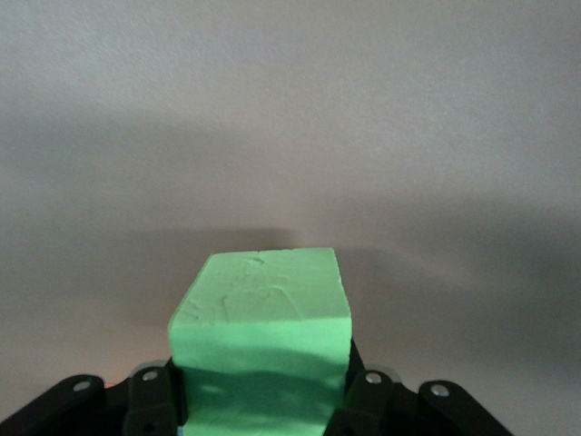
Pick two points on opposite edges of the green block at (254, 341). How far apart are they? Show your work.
Real size ≈ 5.9 cm
Endpoints: (170, 341), (349, 341)
Apparent size = 349 − 170 = 179 px
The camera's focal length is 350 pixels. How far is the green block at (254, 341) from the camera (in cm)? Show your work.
Depth = focal length × real size / apparent size = 350 × 5.9 / 179 = 11.5 cm
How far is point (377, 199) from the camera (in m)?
0.208
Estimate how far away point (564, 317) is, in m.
0.224
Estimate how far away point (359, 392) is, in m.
0.106
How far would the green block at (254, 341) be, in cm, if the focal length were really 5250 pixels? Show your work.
Depth = focal length × real size / apparent size = 5250 × 5.9 / 179 = 173.0 cm
